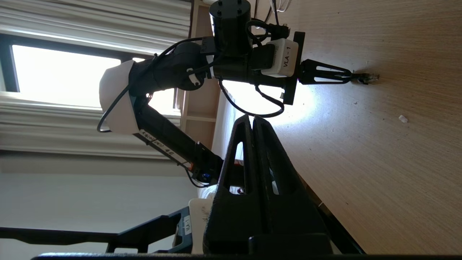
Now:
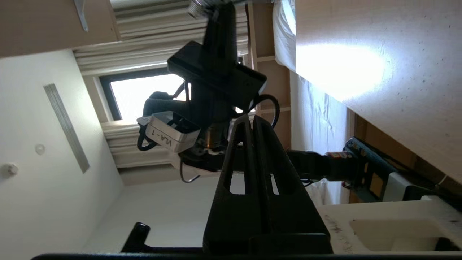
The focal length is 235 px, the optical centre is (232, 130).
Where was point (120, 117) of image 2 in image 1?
[16, 89]
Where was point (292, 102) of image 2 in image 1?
[218, 115]
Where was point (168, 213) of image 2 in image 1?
[57, 211]
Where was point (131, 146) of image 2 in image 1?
[26, 125]
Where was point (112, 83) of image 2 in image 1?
[14, 46]
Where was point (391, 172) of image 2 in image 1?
[274, 180]
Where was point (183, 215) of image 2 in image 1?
[75, 215]
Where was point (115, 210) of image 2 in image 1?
out of view
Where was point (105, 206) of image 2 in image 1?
out of view
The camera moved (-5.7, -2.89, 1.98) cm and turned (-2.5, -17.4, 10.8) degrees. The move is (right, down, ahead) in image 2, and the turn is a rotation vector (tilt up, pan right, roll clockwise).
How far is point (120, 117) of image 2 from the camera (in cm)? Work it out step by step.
Match in image 1: (16, 89)
Lens distortion: small
Without the rotation = (16, 89) rotated by (2.5, 17.4, -10.8) degrees = (117, 115)
Parallax in x = 117 - 120 = -3 px, too small to triangulate
Depth by eye ≈ 281.2 cm
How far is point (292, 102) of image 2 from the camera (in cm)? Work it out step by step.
Match in image 1: (218, 115)
Lens distortion: small
Without the rotation = (218, 115) rotated by (2.5, 17.4, -10.8) degrees = (287, 100)
Parallax in x = 287 - 292 = -5 px, too small to triangulate
Depth by eye ≈ 253.6 cm
